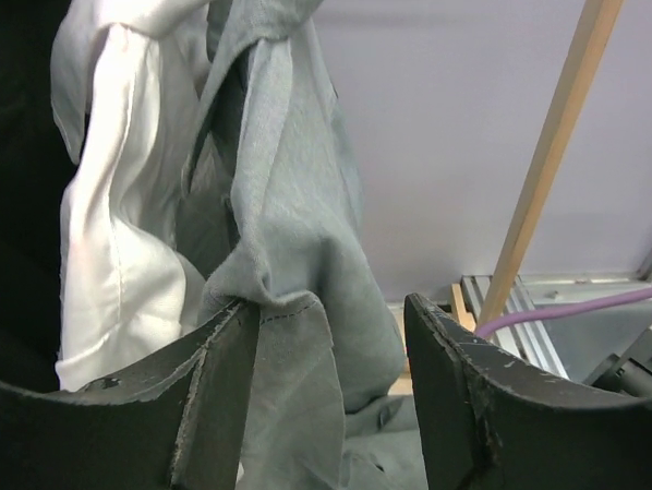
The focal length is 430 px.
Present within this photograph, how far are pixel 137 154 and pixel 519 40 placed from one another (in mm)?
438

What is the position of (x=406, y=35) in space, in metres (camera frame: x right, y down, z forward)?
(0.083, -0.218, 0.443)

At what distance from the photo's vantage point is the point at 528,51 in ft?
1.504

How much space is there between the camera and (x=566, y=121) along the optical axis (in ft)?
1.011

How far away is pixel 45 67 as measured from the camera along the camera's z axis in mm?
222

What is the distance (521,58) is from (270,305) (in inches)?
17.83

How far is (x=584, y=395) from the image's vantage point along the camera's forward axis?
6.2 centimetres

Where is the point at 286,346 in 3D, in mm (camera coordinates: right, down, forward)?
(-16, 41, 173)

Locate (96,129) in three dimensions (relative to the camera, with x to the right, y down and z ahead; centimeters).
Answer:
(-8.4, -4.2, 15.5)

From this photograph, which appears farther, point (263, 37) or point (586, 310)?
point (586, 310)

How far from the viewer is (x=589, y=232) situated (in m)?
0.628

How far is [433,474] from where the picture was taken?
4.17 inches

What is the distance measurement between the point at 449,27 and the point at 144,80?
0.372 meters

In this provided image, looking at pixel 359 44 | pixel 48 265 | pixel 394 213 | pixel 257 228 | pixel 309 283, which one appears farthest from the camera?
pixel 394 213

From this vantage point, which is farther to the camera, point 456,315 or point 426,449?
point 456,315

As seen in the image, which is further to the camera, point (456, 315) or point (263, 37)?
point (456, 315)

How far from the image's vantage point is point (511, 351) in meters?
0.566

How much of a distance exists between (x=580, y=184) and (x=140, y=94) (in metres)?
0.587

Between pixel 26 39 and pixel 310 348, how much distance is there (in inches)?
7.98

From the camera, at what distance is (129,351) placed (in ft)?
0.486

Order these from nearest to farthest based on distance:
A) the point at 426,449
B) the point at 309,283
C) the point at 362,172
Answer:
the point at 426,449
the point at 309,283
the point at 362,172

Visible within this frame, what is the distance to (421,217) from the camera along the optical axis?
59.9cm

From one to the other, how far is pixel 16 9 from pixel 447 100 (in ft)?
1.348
